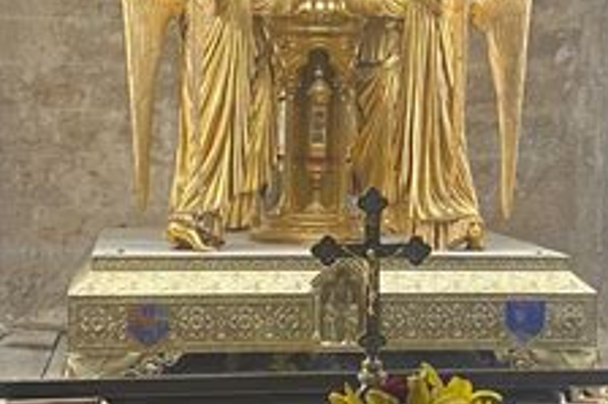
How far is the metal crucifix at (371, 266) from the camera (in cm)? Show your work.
Edge pixels: (375, 188), (362, 388)
Physical size ≈ 35.4 cm
Size in the image = √((375 − 362)² + (388 − 188)²) = 200 px
Focal length ≈ 1630 px
Distance = focal length × physical size ÷ size in the image = 1630 × 35.4 ÷ 200 = 288.5 cm
